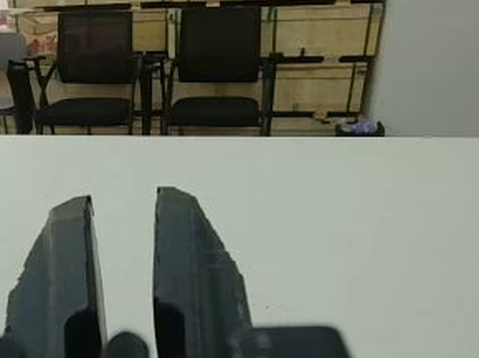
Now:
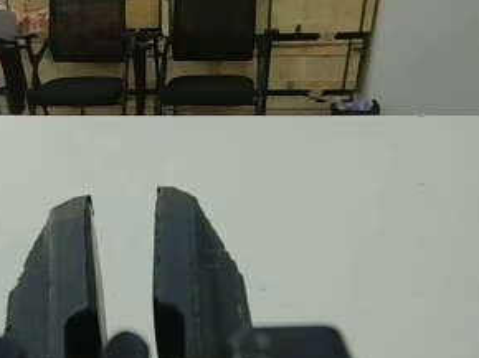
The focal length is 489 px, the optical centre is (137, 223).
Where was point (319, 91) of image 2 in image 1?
[324, 113]
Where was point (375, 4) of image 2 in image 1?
[379, 28]
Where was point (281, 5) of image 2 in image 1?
[286, 29]
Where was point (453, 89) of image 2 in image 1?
[458, 112]
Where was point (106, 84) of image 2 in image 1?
[113, 105]
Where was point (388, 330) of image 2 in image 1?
[393, 349]
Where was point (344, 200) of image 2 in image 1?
[348, 220]
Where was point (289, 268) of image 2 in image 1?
[293, 286]
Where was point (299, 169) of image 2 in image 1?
[304, 188]
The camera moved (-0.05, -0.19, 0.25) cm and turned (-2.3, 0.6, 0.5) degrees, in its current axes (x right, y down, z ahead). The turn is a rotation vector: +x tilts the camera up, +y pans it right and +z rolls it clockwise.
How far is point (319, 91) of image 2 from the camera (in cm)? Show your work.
Match in image 1: (324, 113)
Lens distortion: small
Without the rotation = (324, 113) rotated by (2.3, -0.6, -0.5) degrees = (319, 91)
Parallax in x = 319 - 319 = 0 px, too small to triangulate
Estimated depth: about 252.3 cm
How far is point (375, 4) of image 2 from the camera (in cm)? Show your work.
Match in image 1: (379, 28)
Lens distortion: small
Without the rotation = (379, 28) rotated by (2.3, -0.6, -0.5) degrees = (375, 4)
Parallax in x = 375 - 375 = 0 px, too small to triangulate
Estimated depth: about 235.6 cm
